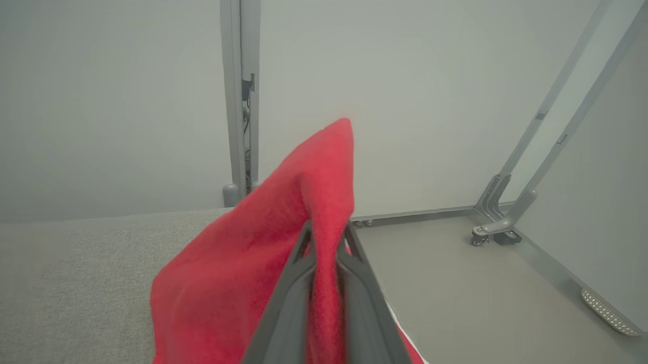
How far back from the lens is the red garment at pixel 238,288?

0.123 m.

I want the one farther from the camera, point 64,108 or point 107,337.

Point 64,108.

Any idea how far the red garment at pixel 238,288 is from point 156,128?

0.537 m.

Which is the more faraway one, point 56,35 or point 504,61?

Point 504,61.

